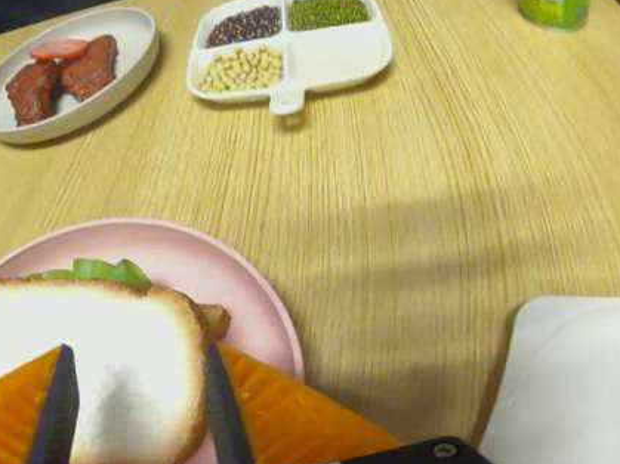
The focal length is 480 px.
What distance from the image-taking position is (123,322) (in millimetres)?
177

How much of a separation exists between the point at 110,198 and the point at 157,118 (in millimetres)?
87

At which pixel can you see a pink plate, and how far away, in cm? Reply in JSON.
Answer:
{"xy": [255, 300], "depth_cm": 21.9}

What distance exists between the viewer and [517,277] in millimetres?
229

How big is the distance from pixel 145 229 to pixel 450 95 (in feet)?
0.706

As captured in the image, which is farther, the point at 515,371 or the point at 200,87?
the point at 200,87

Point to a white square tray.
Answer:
(608, 396)

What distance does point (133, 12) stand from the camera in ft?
1.386

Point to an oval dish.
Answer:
(127,49)

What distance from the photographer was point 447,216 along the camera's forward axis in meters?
0.255

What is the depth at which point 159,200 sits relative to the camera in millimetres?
298

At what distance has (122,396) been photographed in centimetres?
16.1

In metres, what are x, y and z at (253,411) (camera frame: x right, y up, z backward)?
(-0.010, -0.052, -0.114)

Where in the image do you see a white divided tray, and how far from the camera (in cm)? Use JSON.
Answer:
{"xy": [351, 49], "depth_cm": 33.2}

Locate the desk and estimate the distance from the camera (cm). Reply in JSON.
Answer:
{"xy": [483, 166], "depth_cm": 26.8}

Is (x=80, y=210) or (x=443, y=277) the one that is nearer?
(x=443, y=277)

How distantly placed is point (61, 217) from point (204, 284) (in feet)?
0.469

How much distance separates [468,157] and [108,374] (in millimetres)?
226

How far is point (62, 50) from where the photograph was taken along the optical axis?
39.4 centimetres

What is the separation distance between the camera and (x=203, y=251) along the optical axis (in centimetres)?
23.5

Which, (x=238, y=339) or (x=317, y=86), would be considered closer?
(x=238, y=339)

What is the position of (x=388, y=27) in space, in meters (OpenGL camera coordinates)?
(0.074, 0.182, -0.361)
